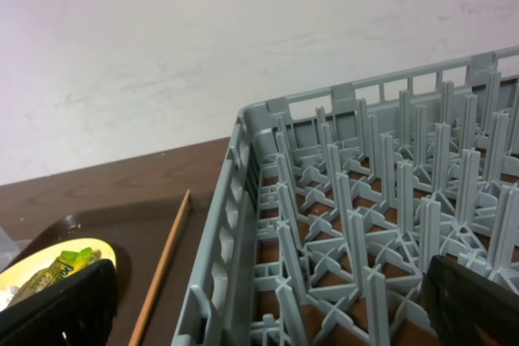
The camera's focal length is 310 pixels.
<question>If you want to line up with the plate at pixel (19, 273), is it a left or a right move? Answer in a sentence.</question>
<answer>I'd say left.</answer>
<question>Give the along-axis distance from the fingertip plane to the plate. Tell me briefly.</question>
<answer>9 inches from the fingertips.</answer>
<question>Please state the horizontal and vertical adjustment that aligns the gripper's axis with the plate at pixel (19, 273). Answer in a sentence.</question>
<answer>It's 12 inches to the left and 8 inches down.</answer>
